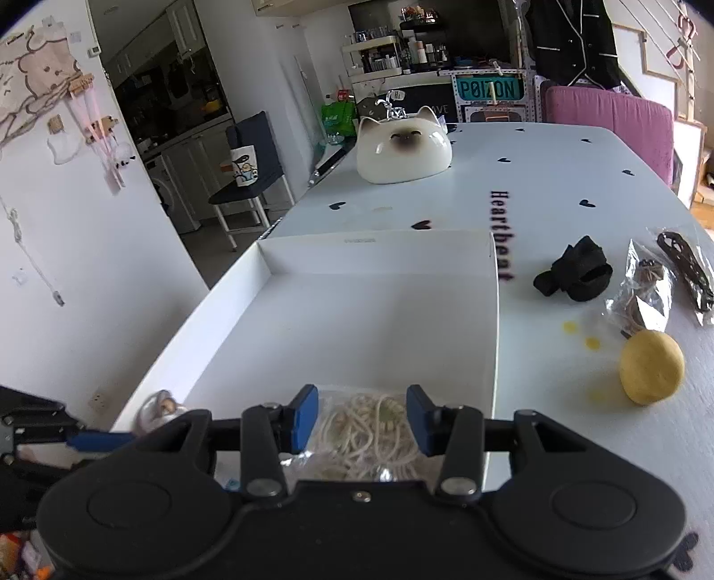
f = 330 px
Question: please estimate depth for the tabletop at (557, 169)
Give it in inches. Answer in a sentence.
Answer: From the viewpoint of this photo, the tabletop at (557, 169) is 18.7 in away.

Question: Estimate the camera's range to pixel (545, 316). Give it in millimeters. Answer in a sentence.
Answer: The range from the camera to pixel (545, 316) is 262 mm.

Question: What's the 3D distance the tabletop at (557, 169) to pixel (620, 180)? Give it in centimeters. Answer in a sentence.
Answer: The distance from the tabletop at (557, 169) to pixel (620, 180) is 12.2 cm.

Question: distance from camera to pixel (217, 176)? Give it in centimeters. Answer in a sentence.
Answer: The distance between the lens and pixel (217, 176) is 221.3 cm.

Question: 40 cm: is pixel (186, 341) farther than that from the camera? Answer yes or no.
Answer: No.

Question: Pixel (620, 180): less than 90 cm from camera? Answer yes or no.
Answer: Yes.

